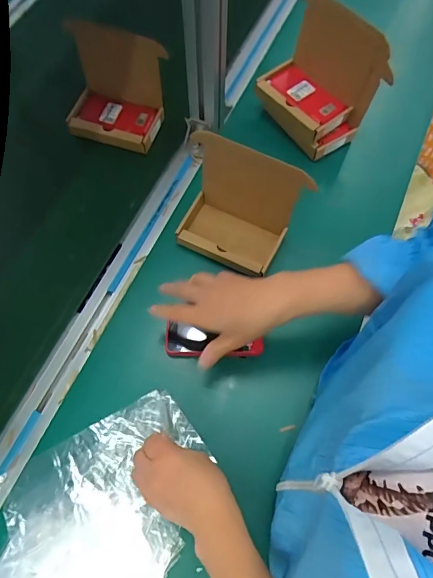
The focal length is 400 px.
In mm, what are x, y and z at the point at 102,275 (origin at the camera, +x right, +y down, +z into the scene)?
(-161, -19, 568)

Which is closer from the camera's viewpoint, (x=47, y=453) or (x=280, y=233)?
(x=47, y=453)

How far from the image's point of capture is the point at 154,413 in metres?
0.477

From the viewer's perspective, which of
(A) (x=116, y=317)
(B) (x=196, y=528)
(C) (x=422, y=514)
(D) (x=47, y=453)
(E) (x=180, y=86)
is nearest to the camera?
(C) (x=422, y=514)

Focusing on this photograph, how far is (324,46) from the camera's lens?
57.7 centimetres

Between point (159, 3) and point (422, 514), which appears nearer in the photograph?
point (422, 514)

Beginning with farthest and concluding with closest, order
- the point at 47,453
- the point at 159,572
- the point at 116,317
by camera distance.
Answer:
the point at 116,317 → the point at 47,453 → the point at 159,572

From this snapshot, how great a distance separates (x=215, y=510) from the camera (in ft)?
1.201

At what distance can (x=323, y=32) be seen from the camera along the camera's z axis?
1.835 ft

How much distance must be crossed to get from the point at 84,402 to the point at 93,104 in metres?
0.473

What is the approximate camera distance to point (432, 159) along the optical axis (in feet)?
4.977

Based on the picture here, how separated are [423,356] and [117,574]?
1.286 feet

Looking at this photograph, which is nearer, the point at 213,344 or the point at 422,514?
the point at 422,514

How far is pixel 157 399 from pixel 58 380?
13.6cm

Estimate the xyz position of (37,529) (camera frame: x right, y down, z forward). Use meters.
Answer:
(-0.191, 0.257, 0.431)

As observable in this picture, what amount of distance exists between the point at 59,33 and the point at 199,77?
0.241 metres

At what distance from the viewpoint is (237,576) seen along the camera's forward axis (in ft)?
1.085

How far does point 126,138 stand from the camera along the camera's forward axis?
2.056 ft

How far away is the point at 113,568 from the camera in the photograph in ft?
1.376

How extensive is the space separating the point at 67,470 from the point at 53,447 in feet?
0.108

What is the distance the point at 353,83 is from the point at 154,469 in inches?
23.35

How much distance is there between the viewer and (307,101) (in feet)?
2.084

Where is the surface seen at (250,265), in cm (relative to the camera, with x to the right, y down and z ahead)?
(4.5, -3.0, 53.0)
